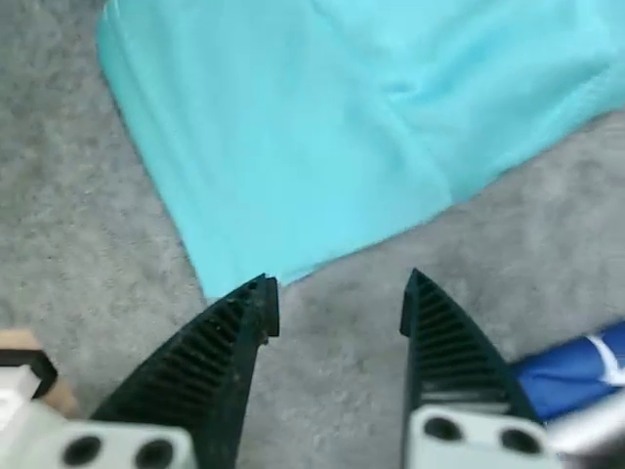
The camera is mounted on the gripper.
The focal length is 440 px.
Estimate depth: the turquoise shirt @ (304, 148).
Close to 17.4 centimetres.
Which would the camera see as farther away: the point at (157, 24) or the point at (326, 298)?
The more distant is the point at (326, 298).
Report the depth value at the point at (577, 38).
Approximately 17.9 centimetres.
